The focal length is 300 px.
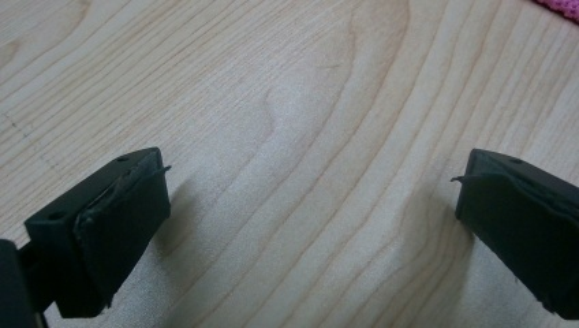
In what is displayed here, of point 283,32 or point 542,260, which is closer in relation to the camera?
point 542,260

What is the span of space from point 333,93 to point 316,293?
0.071m

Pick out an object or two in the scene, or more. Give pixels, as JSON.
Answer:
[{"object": "sweater", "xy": [560, 4]}]

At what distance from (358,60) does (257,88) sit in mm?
42

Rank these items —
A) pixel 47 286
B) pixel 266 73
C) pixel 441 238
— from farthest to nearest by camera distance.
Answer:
pixel 266 73, pixel 441 238, pixel 47 286

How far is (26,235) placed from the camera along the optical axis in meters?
0.093

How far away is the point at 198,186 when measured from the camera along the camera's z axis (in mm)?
100

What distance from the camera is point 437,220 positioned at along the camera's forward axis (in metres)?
0.096

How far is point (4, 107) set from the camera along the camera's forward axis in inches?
4.35

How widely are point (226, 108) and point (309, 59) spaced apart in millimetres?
39

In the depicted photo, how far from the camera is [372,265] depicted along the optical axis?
9.1 centimetres

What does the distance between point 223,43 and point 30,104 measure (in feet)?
0.251

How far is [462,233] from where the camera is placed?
95 millimetres

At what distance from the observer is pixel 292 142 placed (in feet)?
0.347

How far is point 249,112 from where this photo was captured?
0.362ft

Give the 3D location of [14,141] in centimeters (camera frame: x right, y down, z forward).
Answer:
(-9.9, -0.8, 10.5)

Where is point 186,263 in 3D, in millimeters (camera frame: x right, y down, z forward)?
(-32, 30, 91)

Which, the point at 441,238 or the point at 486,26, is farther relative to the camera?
the point at 486,26
